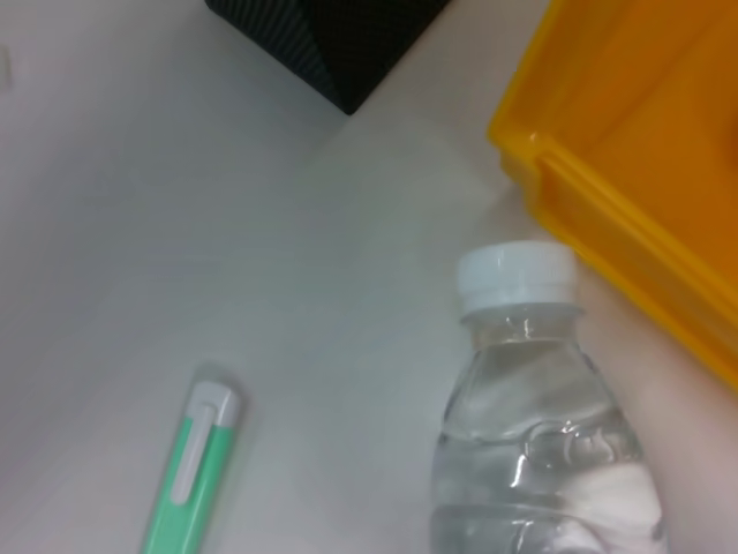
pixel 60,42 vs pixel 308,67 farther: pixel 60,42
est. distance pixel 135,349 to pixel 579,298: 15 cm
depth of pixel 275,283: 23 cm
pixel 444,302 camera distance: 23 cm
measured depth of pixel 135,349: 24 cm
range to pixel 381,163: 24 cm
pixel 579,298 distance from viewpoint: 22 cm
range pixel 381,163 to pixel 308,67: 4 cm
